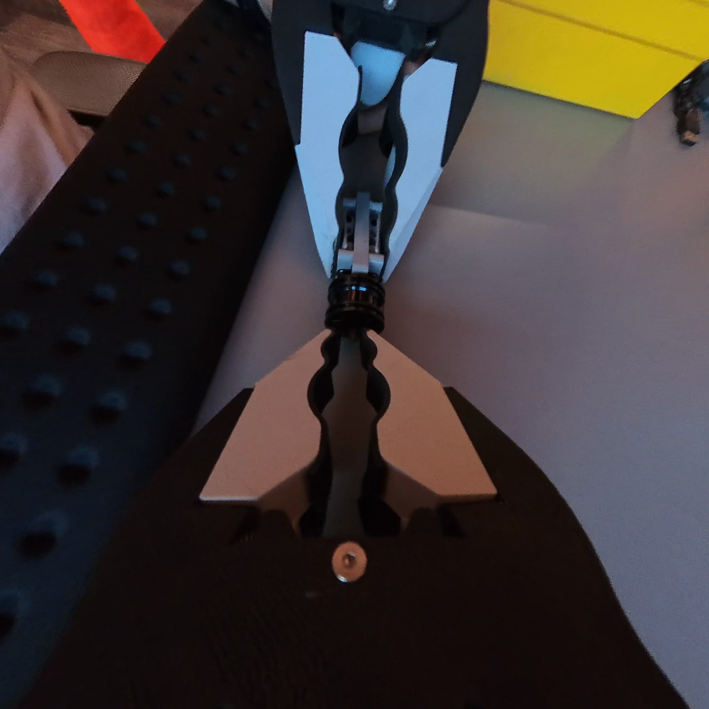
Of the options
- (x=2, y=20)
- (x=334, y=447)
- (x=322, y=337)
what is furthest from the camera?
(x=2, y=20)

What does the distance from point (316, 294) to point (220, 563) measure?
139 millimetres

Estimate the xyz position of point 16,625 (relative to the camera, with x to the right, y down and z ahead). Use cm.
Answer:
(-10.2, 8.2, 9.0)

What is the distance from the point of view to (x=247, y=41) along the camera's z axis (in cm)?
20.3

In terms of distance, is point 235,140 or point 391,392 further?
point 235,140

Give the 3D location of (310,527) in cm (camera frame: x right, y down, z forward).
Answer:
(-1.9, 7.6, 13.0)

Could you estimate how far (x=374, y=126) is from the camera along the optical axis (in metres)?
0.201

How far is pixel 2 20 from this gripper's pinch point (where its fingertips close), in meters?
2.071

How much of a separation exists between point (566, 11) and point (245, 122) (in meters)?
0.259

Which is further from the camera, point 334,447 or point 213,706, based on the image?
point 334,447

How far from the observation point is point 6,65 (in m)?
0.174

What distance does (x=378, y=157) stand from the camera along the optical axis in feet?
0.710

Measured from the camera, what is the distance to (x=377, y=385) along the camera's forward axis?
0.102 metres

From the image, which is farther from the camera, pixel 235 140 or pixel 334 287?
pixel 235 140

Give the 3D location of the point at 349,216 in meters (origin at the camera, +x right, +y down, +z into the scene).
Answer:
(-0.003, -0.081, 0.174)

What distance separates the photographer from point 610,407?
0.177 m

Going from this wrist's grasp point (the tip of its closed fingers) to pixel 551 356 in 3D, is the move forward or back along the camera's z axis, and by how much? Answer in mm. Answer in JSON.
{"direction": "forward", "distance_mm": 30}

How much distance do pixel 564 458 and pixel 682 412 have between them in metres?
0.095

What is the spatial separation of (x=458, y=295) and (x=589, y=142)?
22.8 cm

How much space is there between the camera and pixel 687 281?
0.227 metres

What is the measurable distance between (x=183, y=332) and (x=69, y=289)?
50 millimetres

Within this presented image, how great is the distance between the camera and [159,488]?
2.58 inches

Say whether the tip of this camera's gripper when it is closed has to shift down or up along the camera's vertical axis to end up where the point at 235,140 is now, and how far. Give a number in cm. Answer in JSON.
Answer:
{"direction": "up", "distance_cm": 11.1}

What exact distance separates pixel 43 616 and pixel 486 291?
24.0 cm

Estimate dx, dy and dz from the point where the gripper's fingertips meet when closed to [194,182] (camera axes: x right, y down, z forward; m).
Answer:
(-0.083, -0.078, 0.004)

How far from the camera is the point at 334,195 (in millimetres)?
147

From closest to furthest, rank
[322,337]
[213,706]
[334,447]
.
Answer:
1. [213,706]
2. [322,337]
3. [334,447]
